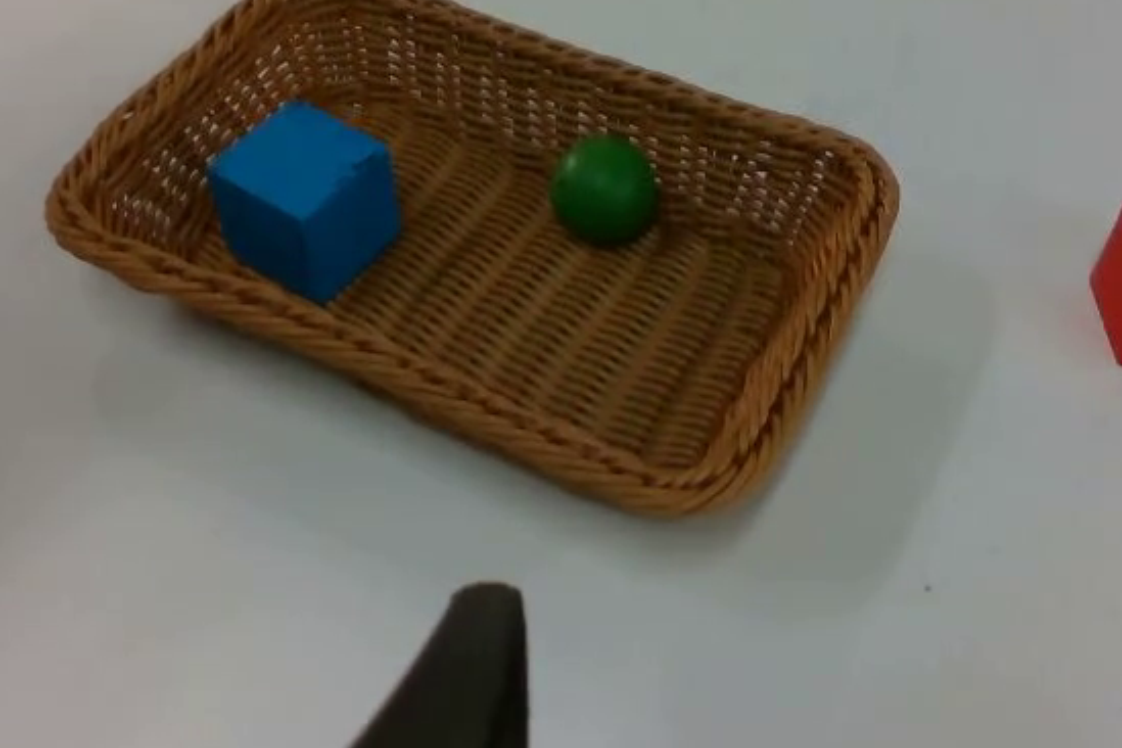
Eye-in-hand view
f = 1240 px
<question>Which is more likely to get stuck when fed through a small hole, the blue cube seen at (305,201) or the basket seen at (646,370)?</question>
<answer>The basket</answer>
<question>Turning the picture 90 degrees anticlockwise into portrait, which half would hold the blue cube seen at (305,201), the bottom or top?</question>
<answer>Bottom</answer>
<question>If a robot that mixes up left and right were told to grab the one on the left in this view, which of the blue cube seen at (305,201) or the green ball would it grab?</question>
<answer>The green ball</answer>
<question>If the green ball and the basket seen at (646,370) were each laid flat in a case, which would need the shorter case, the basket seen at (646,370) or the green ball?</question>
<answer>The green ball</answer>
